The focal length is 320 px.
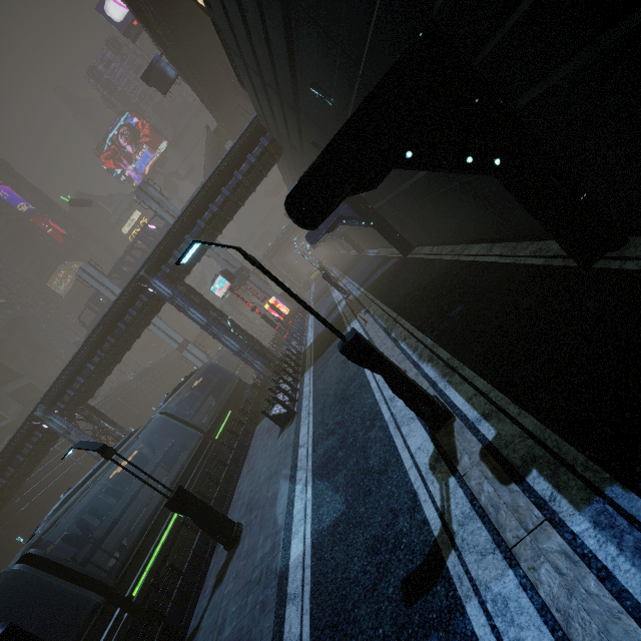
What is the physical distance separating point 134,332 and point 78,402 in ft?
24.3

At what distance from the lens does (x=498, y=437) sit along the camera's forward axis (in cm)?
500

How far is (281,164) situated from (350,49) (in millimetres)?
22803

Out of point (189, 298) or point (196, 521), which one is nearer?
point (196, 521)

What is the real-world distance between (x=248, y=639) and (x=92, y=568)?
53.1 ft

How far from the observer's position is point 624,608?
2781mm

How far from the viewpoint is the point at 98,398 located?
46.6m

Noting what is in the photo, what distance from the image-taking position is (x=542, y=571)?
11.1 feet

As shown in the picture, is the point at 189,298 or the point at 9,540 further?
the point at 9,540

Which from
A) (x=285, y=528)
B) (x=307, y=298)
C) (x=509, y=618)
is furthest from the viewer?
(x=307, y=298)

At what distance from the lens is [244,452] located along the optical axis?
1611 centimetres

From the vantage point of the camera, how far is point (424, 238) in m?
15.7

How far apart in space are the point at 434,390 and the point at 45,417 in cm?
2968

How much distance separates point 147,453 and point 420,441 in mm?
25125

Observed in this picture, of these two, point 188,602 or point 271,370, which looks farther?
point 271,370

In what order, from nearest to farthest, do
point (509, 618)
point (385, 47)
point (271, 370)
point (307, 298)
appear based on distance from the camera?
point (509, 618), point (385, 47), point (271, 370), point (307, 298)

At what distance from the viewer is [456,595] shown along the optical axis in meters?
3.91

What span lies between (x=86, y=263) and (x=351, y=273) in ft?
126

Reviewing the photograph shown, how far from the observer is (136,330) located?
23578mm

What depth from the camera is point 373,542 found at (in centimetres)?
555

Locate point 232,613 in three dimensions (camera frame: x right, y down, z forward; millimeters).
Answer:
(-2052, 6859, 7504)

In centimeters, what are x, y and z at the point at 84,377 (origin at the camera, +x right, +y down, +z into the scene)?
(-1736, 417, 2359)

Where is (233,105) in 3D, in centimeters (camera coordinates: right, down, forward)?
(-1077, -2671, 3984)
